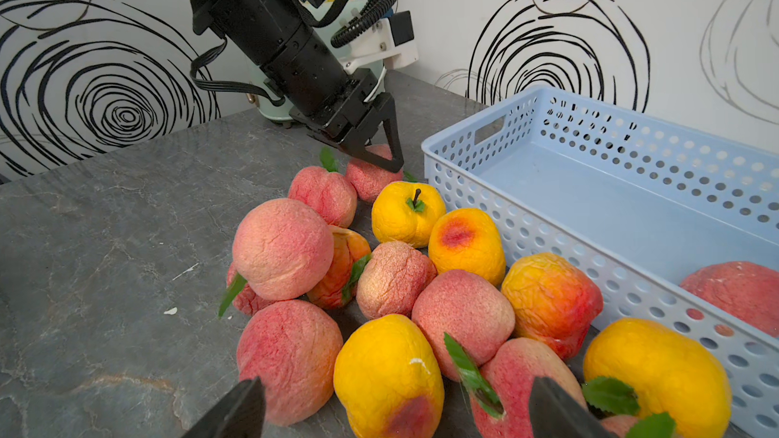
**For someone facing the lens head-on, which arm, right or left, would have to reach across their body to touch the leaf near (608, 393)?**
right

**If the photo were rotated 180 degrees, would the orange peach near (461, 308) be to the right or left of the pink peach near (289, 344)?**
left

**If you slide a sheet of paper up over the printed photo from its bottom edge, which of the orange peach near (461, 308) or the leaf gets hidden first?**
the leaf

**To put the leaf on the opposite side of the pink peach near (289, 344) in the camera's view, should it be moved left or right?**
left

